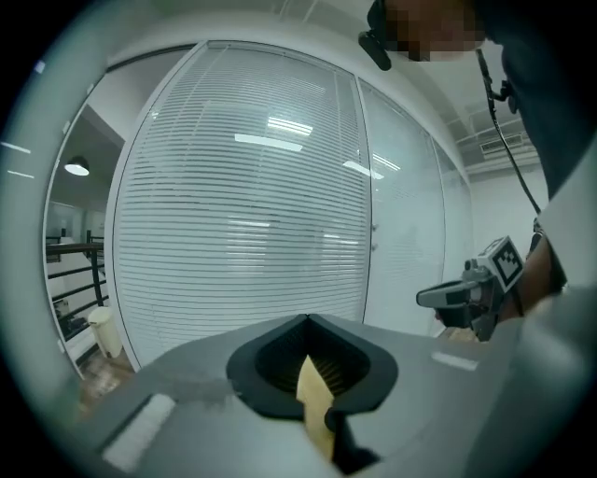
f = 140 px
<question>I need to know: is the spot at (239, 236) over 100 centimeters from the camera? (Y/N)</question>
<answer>N</answer>
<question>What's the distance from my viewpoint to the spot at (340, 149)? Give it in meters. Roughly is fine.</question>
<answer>about 0.59 meters</answer>
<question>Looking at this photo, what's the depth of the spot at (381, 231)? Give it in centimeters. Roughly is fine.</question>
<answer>about 68 centimeters</answer>
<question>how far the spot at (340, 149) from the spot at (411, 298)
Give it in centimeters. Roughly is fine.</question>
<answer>about 107 centimeters</answer>
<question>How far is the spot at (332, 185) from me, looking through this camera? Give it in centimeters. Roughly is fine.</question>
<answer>about 58 centimeters</answer>
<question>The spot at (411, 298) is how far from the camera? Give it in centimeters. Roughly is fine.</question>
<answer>about 81 centimeters</answer>
